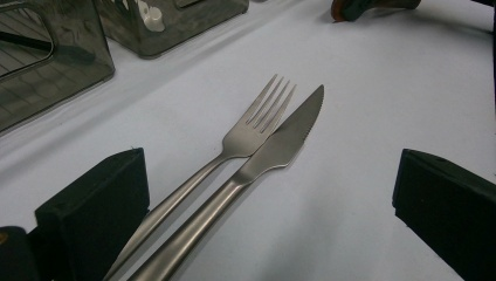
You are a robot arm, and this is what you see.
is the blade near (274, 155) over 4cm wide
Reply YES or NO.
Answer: NO.
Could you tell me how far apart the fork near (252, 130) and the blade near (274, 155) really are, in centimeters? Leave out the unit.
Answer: 2.5
